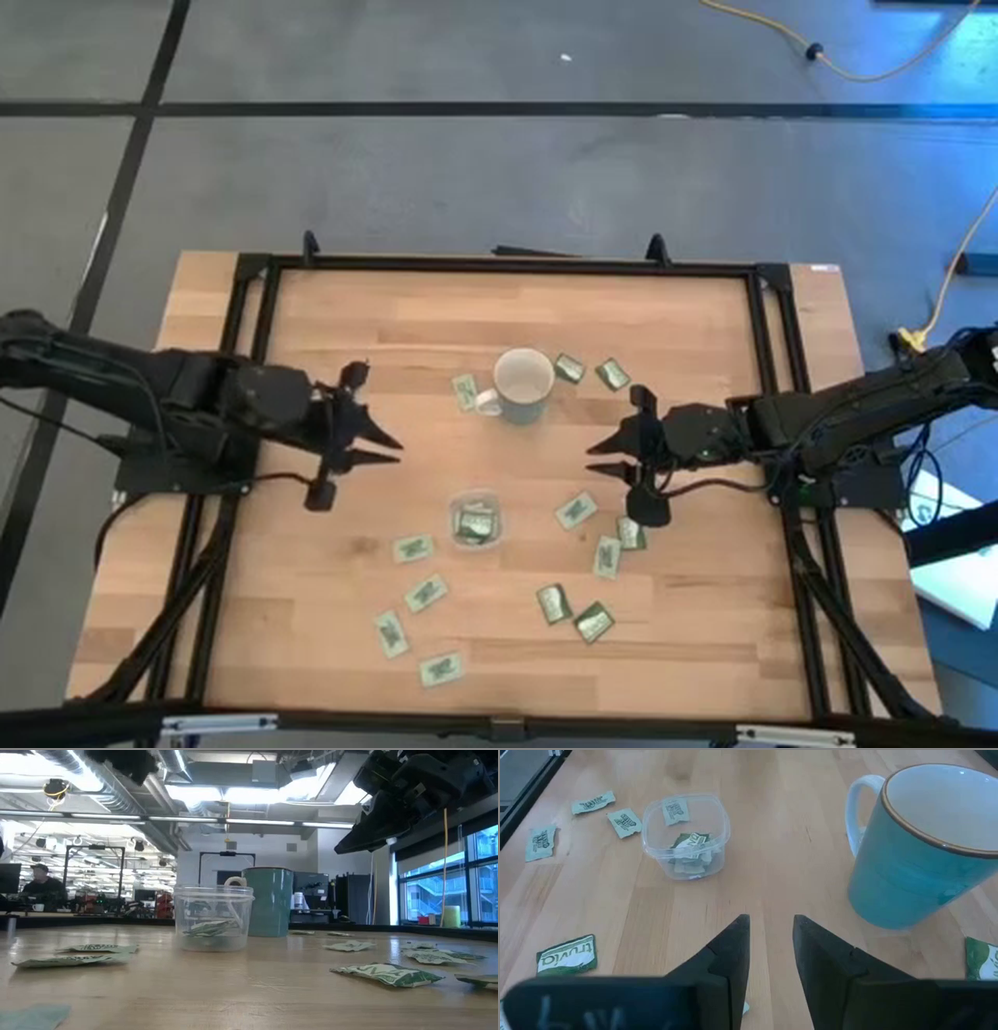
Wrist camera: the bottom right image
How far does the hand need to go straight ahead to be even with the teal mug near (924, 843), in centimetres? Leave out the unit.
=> 5.6
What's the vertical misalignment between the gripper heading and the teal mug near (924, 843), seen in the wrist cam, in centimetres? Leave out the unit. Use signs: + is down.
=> -2.9
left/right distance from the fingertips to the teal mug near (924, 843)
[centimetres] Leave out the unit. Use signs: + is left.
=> -9.6
